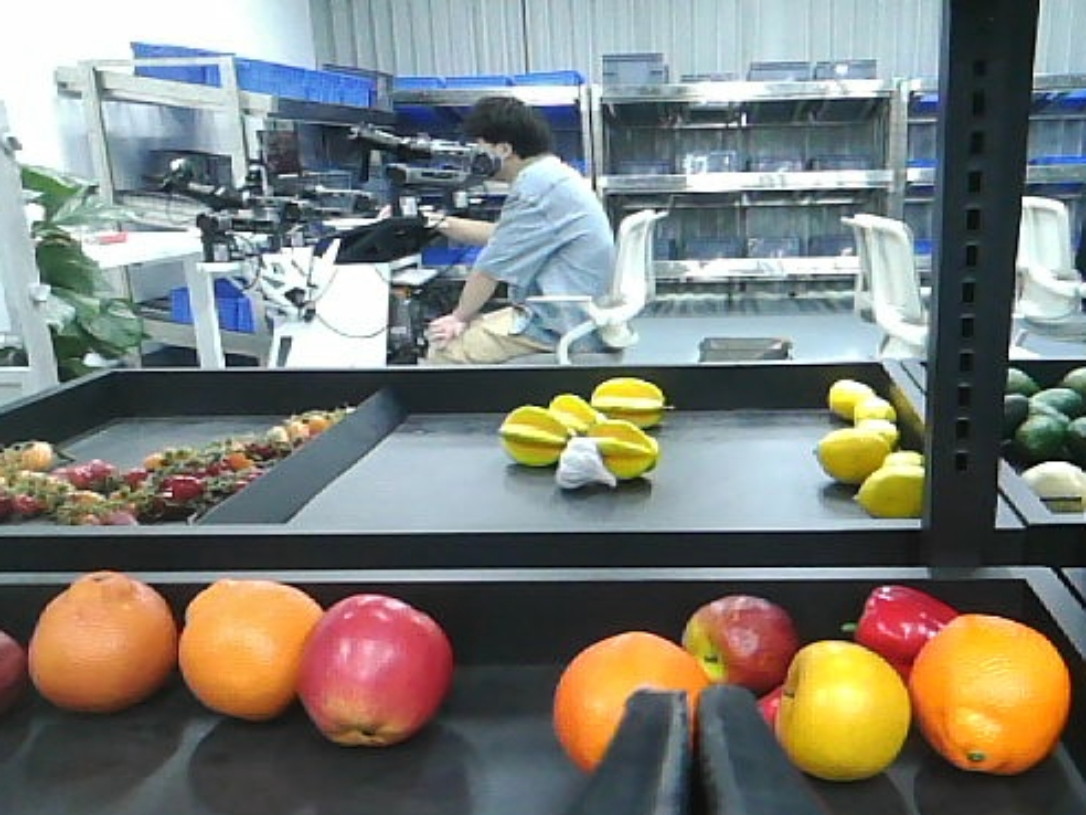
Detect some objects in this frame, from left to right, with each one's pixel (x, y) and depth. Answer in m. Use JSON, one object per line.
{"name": "orange fruit", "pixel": [107, 641], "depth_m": 0.734}
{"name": "orange fruit", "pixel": [241, 643], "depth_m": 0.712}
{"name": "red apple", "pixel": [374, 670], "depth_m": 0.677}
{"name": "orange fruit", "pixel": [594, 688], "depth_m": 0.628}
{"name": "red apple", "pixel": [749, 641], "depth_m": 0.722}
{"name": "yellow lemon", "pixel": [844, 396], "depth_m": 1.469}
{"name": "yellow lemon", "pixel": [848, 456], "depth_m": 1.208}
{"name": "yellow lemon", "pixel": [892, 491], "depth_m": 1.085}
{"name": "red bell pepper", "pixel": [895, 621], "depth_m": 0.741}
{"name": "orange fruit", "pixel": [992, 694], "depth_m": 0.631}

